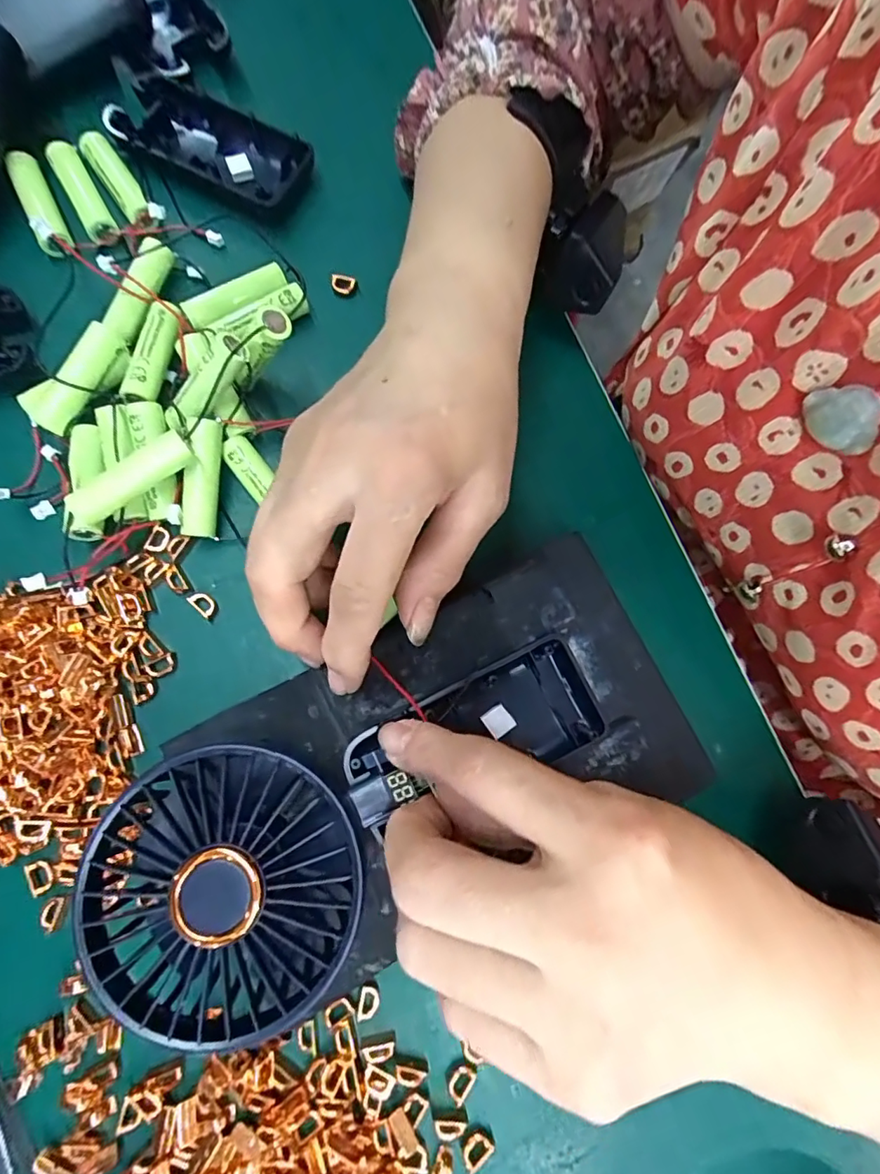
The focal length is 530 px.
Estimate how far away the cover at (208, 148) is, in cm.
27.9
